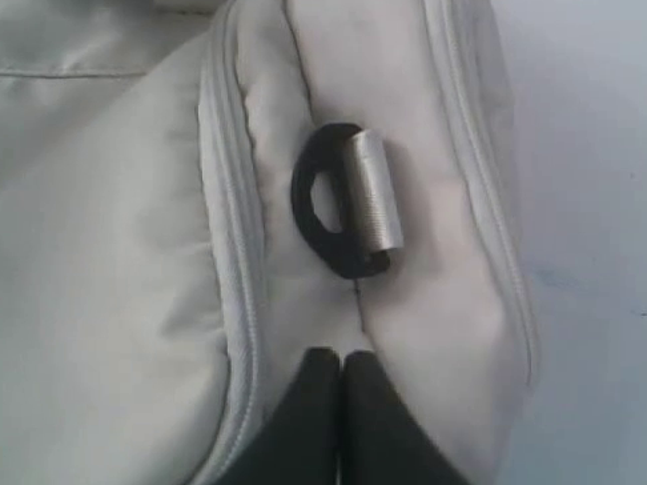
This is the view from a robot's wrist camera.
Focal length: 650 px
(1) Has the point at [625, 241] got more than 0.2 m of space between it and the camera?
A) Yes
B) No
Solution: A) Yes
